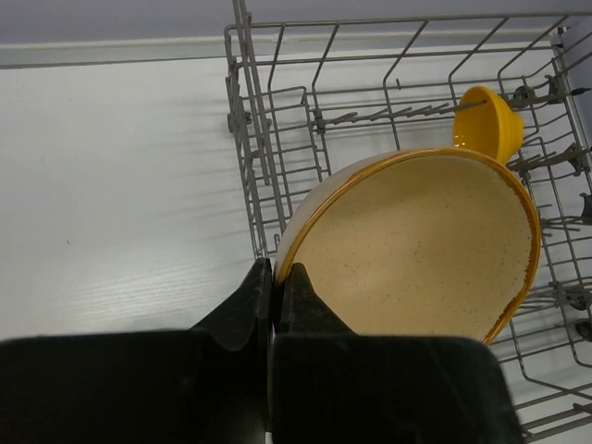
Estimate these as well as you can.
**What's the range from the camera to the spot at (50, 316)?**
approx. 42.8 cm

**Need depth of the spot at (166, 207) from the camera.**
approx. 47.4 cm

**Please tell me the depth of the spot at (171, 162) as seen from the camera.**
approx. 48.6 cm

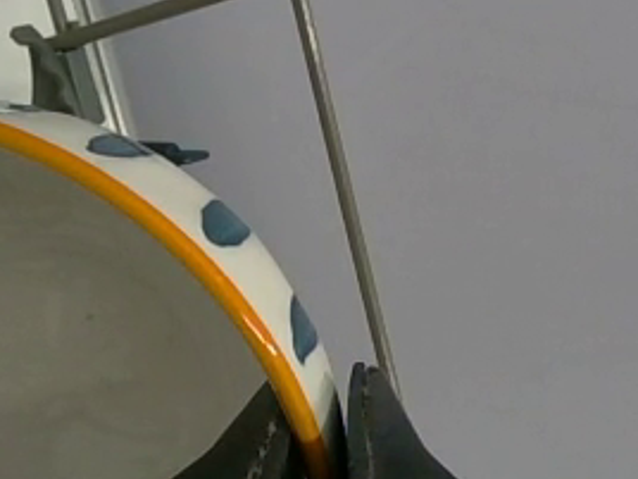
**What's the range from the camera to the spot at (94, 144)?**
approx. 12.0 cm

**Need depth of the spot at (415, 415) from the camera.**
approx. 46.7 cm

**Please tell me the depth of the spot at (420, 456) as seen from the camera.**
approx. 10.3 cm

